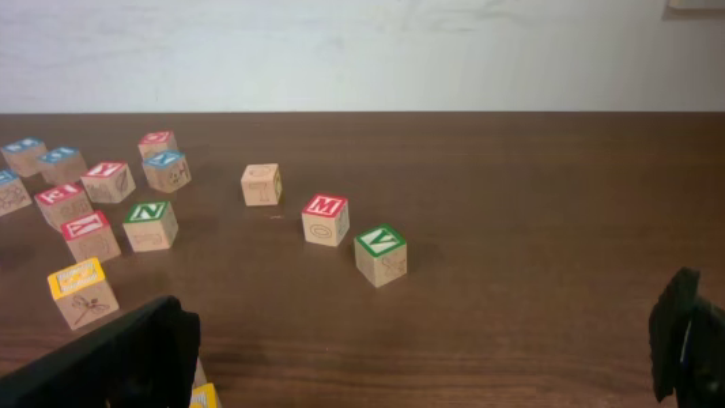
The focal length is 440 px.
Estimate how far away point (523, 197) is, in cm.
44.0
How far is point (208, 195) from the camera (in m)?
0.449
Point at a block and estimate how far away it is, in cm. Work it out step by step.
Location: (83, 297)
Edges: (71, 267), (94, 320)
Size in the image = √((94 − 71)² + (320 − 267)²) = 58 px
Real size ≈ 4.0 cm
Depth = focal length × real size / size in the image = 440 × 4.0 / 58 = 30.3 cm
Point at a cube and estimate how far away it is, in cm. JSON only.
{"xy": [2, 191], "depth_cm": 41.8}
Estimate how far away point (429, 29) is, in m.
0.576
